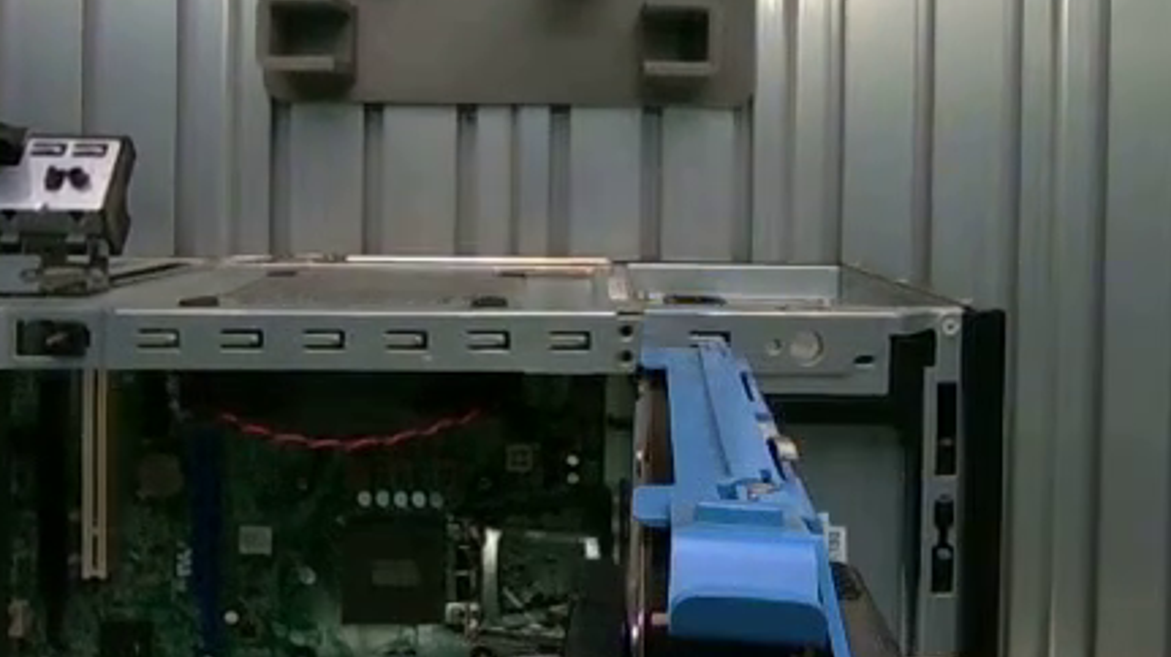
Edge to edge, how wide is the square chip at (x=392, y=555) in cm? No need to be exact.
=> 4 cm
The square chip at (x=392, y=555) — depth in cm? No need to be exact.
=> 44 cm
